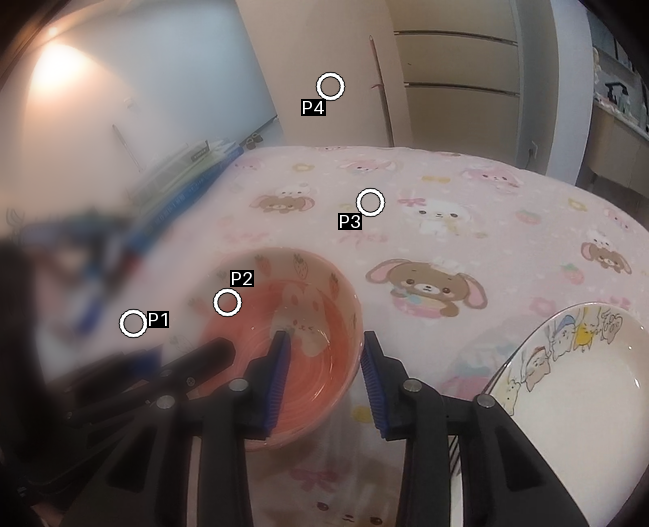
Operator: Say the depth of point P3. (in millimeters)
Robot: 260 millimetres
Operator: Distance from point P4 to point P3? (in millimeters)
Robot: 1416 millimetres
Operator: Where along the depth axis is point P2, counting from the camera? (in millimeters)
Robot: 166 millimetres
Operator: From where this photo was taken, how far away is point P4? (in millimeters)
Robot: 1201 millimetres
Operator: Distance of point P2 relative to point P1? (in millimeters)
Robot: 176 millimetres
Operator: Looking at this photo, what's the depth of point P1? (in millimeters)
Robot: 230 millimetres
